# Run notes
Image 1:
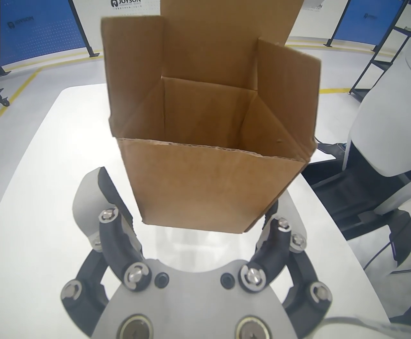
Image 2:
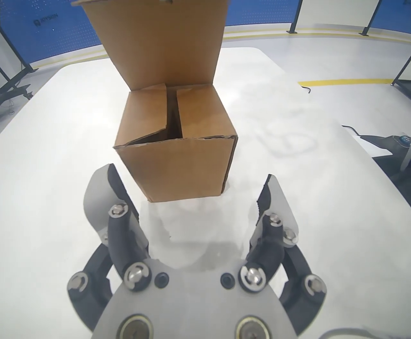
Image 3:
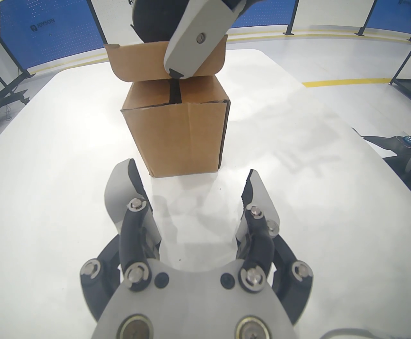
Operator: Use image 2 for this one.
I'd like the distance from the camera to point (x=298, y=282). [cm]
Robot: Along the camera's viewing axis, point (x=298, y=282) is 6.3 cm out.
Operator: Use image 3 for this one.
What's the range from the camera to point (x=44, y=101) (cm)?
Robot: Along the camera's viewing axis, point (x=44, y=101) is 31.2 cm out.
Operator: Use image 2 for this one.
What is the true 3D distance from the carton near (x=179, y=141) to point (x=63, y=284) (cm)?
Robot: As the crow flies, the carton near (x=179, y=141) to point (x=63, y=284) is 15.9 cm.
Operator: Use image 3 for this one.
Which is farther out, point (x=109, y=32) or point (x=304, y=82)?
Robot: Out of point (x=109, y=32) and point (x=304, y=82), the one further from the camera is point (x=109, y=32).
